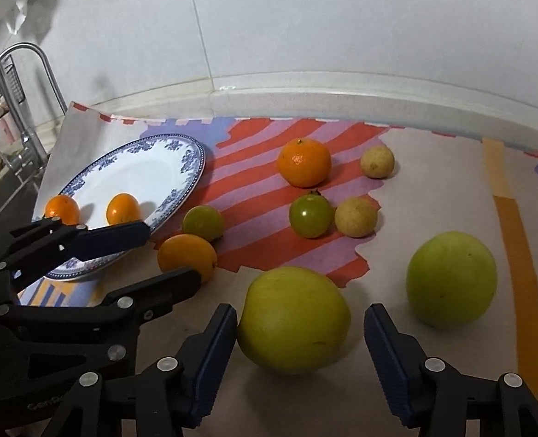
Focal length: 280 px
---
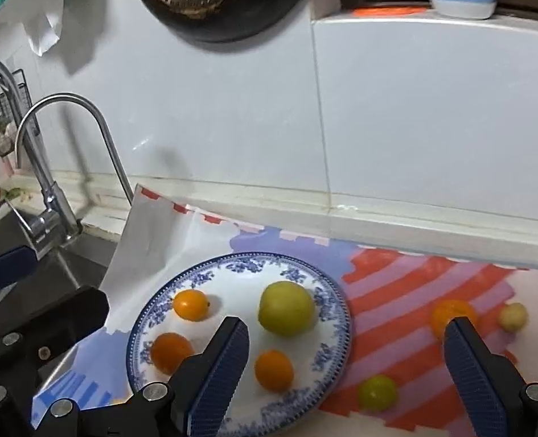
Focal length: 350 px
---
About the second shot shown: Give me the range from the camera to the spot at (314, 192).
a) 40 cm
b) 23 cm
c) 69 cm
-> a
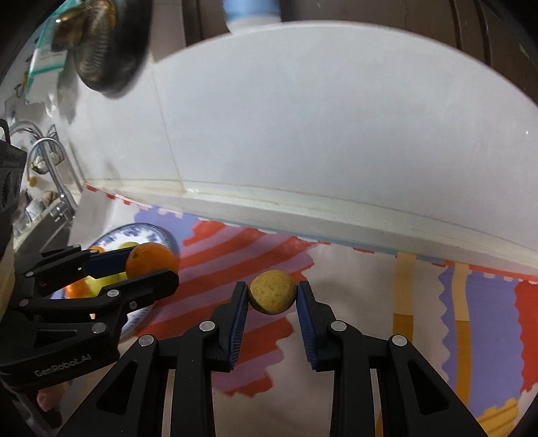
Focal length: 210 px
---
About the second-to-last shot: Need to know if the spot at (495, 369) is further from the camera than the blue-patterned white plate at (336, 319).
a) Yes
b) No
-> b
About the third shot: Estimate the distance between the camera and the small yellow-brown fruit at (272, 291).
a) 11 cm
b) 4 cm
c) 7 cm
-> a
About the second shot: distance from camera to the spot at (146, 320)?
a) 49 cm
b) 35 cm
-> b
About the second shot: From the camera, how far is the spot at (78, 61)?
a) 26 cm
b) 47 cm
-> b
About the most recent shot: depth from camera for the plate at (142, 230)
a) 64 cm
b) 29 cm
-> b
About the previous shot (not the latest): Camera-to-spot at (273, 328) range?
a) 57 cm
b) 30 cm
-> b
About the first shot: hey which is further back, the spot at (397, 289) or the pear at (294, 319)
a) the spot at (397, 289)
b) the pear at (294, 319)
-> a
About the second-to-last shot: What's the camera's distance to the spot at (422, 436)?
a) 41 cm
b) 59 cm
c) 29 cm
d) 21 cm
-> d
